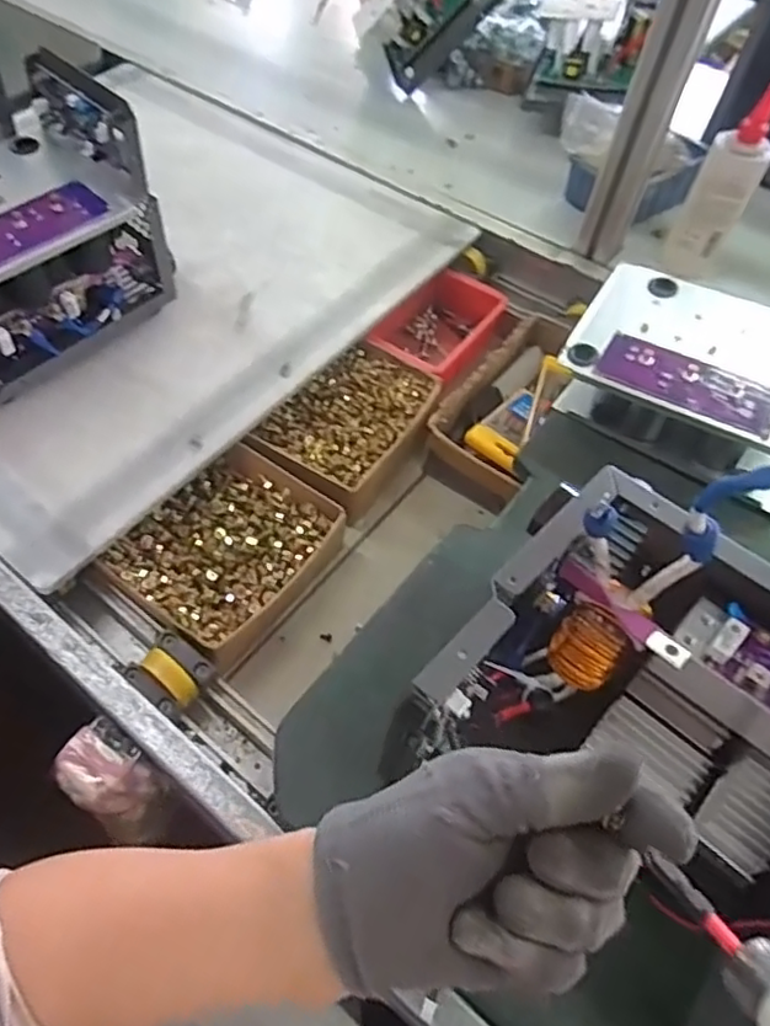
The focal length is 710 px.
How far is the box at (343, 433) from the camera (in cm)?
68.7
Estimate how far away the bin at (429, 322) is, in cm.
75.4
